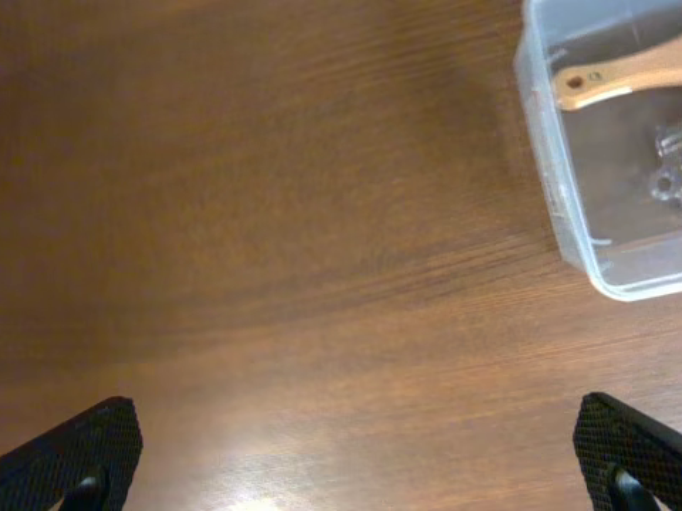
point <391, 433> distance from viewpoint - 0.379 m
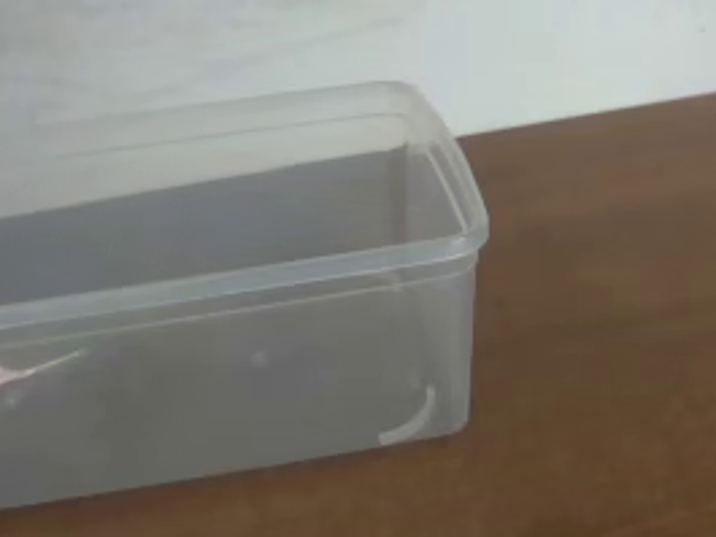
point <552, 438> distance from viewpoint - 0.363 m
